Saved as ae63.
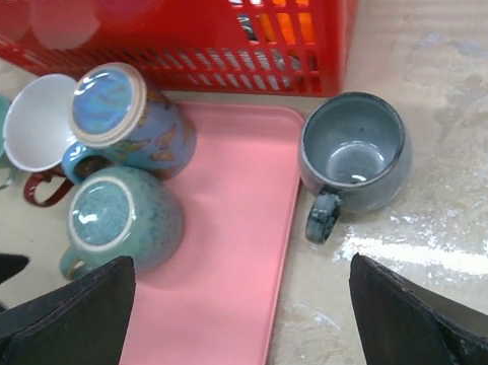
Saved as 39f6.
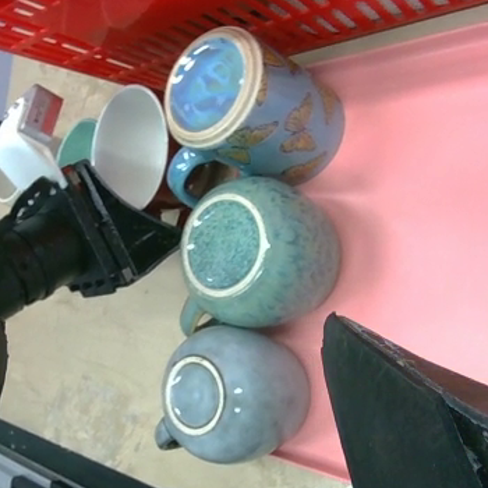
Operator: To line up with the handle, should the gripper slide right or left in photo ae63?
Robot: right
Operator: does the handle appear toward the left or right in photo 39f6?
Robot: left
